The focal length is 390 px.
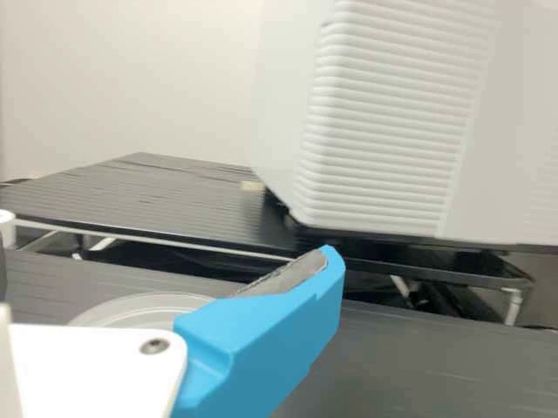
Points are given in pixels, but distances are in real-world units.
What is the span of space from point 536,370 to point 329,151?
0.198m

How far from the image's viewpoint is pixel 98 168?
0.631 m

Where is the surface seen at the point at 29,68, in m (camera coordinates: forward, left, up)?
(0.885, 0.561, 0.315)

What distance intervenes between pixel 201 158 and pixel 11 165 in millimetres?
455

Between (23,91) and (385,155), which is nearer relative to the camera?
(385,155)

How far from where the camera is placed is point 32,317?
0.227 meters

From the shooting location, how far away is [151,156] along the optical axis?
0.830 meters

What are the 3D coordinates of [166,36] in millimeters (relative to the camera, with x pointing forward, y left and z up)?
(862, 244, 376)

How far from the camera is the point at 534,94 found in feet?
1.026

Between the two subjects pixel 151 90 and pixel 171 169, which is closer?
pixel 171 169

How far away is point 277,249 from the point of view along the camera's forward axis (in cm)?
39.0

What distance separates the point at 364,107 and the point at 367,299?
0.435 meters

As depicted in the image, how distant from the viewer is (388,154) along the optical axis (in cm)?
31.5

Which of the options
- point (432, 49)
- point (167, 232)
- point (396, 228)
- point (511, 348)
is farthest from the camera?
point (167, 232)

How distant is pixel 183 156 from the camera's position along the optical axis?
36.84 inches

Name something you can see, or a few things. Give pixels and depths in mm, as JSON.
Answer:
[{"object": "lid", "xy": [143, 307], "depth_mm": 223}]

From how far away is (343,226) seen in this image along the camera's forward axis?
0.328 metres

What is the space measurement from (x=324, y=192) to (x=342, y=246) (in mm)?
107
